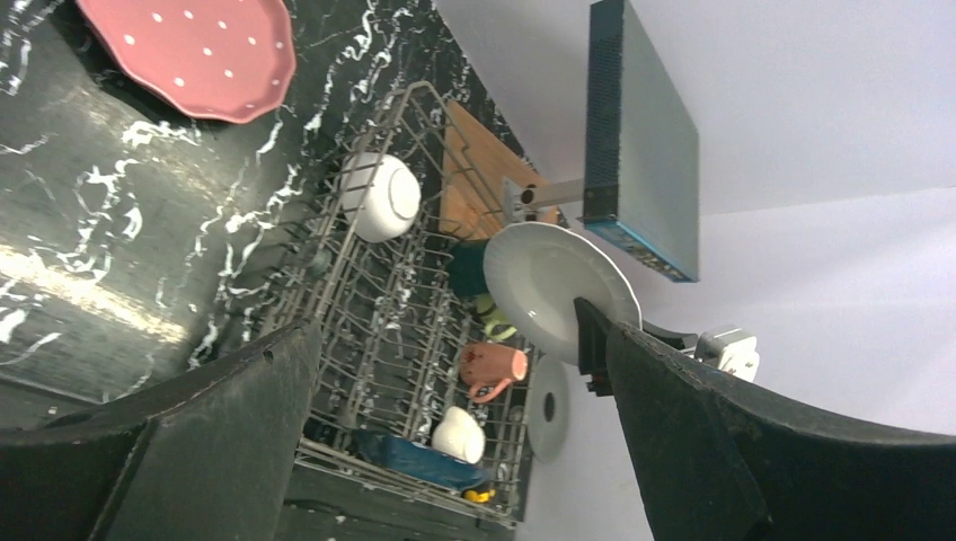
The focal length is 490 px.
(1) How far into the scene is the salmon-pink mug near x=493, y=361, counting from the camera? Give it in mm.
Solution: 742 mm
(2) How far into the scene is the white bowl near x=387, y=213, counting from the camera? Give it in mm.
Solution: 565 mm
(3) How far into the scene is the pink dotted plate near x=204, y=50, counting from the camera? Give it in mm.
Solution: 442 mm
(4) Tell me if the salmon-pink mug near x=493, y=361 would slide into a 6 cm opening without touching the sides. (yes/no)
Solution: no
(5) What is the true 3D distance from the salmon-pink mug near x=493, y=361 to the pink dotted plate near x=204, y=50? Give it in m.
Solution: 0.530 m
